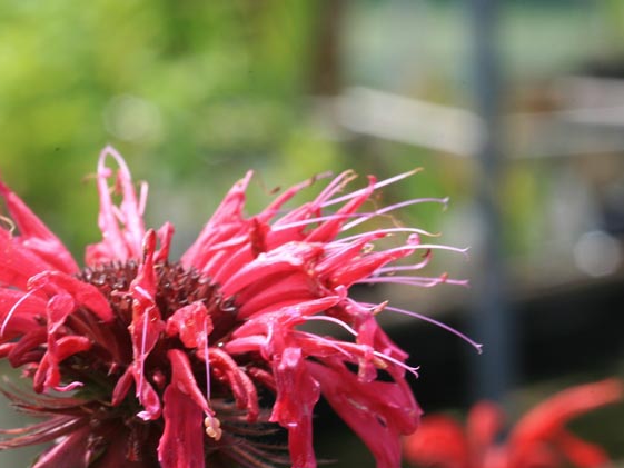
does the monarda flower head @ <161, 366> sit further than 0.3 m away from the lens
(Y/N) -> N.
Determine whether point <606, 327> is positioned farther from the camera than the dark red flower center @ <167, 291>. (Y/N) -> Y.
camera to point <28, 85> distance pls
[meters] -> 0.734 m.
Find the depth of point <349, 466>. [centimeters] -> 55.5 cm.
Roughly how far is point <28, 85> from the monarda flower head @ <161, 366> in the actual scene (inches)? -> 19.8 in.
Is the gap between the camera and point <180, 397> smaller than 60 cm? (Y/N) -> Y.
